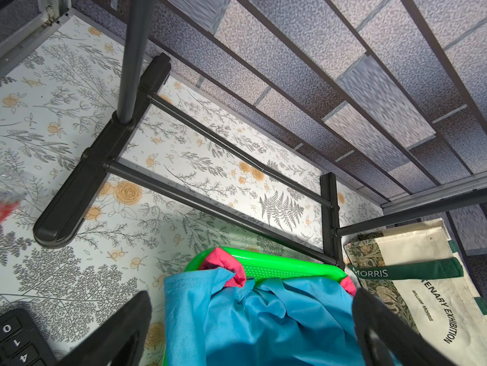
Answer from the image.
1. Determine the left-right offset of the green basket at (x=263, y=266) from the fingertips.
It comes to 24 millimetres to the right.
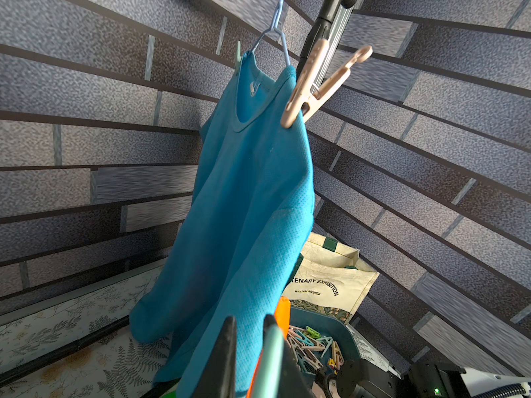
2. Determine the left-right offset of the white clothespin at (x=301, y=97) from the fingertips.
It comes to 41 millimetres to the right.
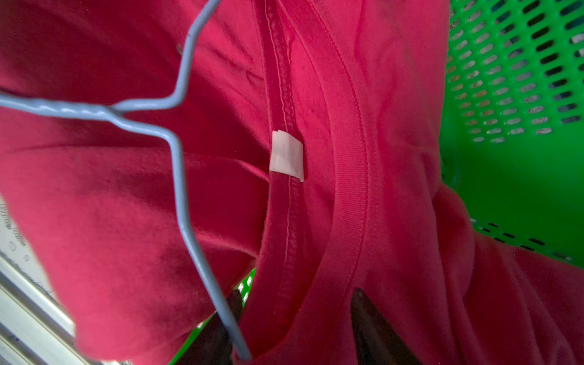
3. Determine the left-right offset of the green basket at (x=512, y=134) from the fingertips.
It comes to 159 millimetres to the right.
